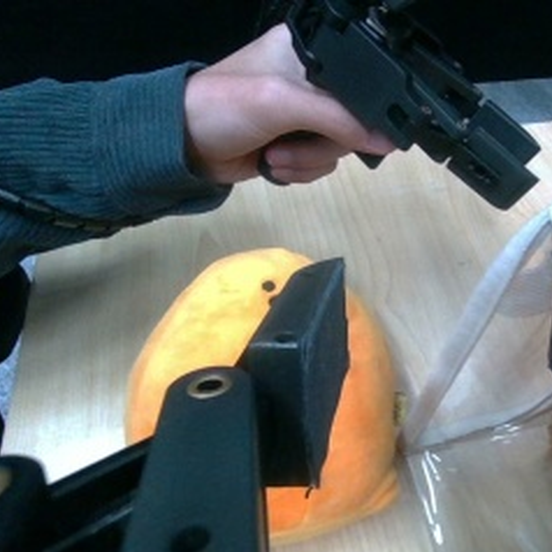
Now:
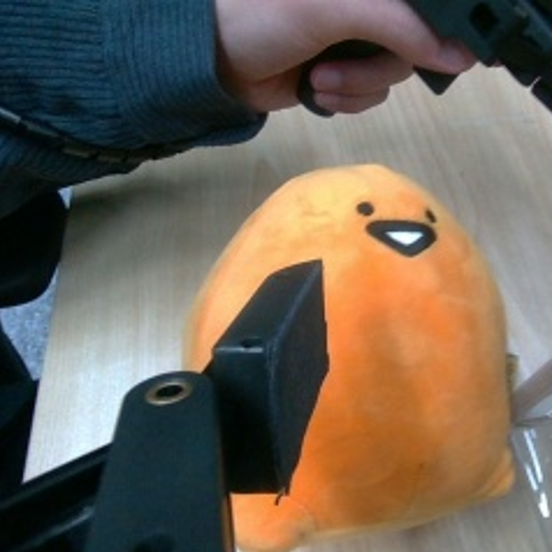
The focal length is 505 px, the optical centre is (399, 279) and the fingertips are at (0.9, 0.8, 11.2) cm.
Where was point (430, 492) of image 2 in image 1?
[321, 505]
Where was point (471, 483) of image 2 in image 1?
[357, 498]
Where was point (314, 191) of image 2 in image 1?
[230, 273]
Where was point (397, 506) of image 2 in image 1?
[295, 517]
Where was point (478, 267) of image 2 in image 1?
[363, 326]
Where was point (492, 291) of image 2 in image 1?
[376, 344]
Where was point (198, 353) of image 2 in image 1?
[137, 404]
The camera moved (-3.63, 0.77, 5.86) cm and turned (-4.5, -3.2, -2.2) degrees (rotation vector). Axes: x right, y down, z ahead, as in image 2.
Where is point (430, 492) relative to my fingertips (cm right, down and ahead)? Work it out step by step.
Match in image 1: (321, 505)
Lens distortion: small
Without the rotation = (321, 505) rotated by (4.5, 3.2, 2.2) degrees = (344, 455)
Parallax in x = 344 − 430 = -86 px
Pixels from centre = 344 − 399 = -55 px
Depth = (focal length × move right − pixels from centre × move ahead) ÷ parallax = (505 × (-3.63) − (-55) × 5.86) ÷ (-86) = (-1833.15 − (-322.3)) ÷ (-86) = -1510.85 ÷ (-86) = 17.6 cm
Right of the camera = (x − centre x) × depth ÷ focal length = (430 − 399) × 17.6 ÷ 505 = 1.1 cm
Down from the camera = (y − centre y) × depth ÷ focal length = (492 − 279) × 17.6 ÷ 505 = 7.4 cm
Offset = (right, down, depth) − fingertips = (1.1, 7.4, 17.6) − (0.9, 0.8, 11.2) = (0.2, 6.6, 6.4) cm
Between the fingers? no
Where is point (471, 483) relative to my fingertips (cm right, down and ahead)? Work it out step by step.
Match in image 1: (357, 498)
Lens distortion: small
Without the rotation = (357, 498) rotated by (4.5, 3.2, 2.2) degrees = (379, 451)
Parallax in x = 379 − 471 = -92 px
Pixels from centre = 379 − 399 = -20 px
Depth = (focal length × move right − pixels from centre × move ahead) ÷ parallax = (505 × (-3.63) − (-20) × 5.86) ÷ (-92) = (-1833.15 − (-117.2)) ÷ (-92) = -1715.95 ÷ (-92) = 18.7 cm
Right of the camera = (x − centre x) × depth ÷ focal length = (471 − 399) × 18.7 ÷ 505 = 2.7 cm
Down from the camera = (y − centre y) × depth ÷ focal length = (483 − 279) × 18.7 ÷ 505 = 7.6 cm
Offset = (right, down, depth) − fingertips = (2.7, 7.6, 18.7) − (0.9, 0.8, 11.2) = (1.8, 6.8, 7.5) cm
Between the fingers? no
